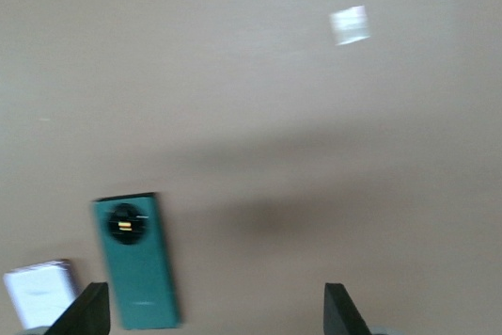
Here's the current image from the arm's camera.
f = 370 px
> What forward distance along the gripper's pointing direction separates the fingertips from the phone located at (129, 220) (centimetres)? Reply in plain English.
Counting only the direction the gripper points, the phone located at (129, 220) is ahead of the jaw tips by 21.7 centimetres.
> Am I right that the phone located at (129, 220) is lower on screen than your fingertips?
No.
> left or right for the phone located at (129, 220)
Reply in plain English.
To line up with the phone located at (129, 220), the gripper must shift left.
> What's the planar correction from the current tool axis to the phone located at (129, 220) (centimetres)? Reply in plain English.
The in-plane displacement from the gripper axis to the phone located at (129, 220) amounts to 10.7 centimetres to the left and 2.7 centimetres down.
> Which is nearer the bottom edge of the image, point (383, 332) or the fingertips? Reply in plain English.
Point (383, 332) is closer to the bottom edge than the fingertips.
